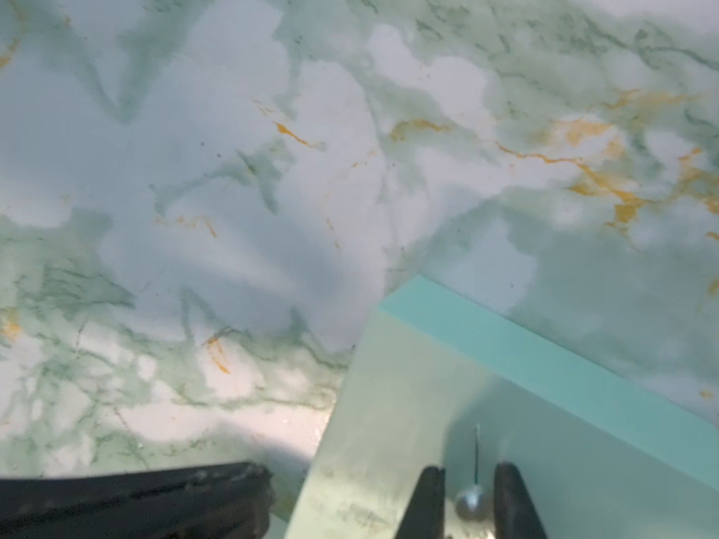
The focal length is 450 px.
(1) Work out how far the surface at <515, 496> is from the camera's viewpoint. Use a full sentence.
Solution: The photo places the surface at <515, 496> at a depth of 81 millimetres.
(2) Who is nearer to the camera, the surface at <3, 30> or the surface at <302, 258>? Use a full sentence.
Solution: Of the surface at <302, 258> and the surface at <3, 30>, the one nearer the lens is the surface at <302, 258>.
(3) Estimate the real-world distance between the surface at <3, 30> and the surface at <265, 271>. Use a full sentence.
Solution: The surface at <3, 30> and the surface at <265, 271> sit about 122 millimetres from each other.
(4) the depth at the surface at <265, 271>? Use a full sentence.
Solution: Judging by eye, the surface at <265, 271> is 155 millimetres from the camera.
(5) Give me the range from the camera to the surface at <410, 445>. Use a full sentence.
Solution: The photo places the surface at <410, 445> at a depth of 107 millimetres.
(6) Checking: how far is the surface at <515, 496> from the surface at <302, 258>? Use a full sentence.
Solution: The distance of the surface at <515, 496> from the surface at <302, 258> is about 92 millimetres.
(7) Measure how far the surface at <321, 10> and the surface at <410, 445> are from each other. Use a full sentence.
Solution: From the surface at <321, 10> to the surface at <410, 445> it is 116 millimetres.
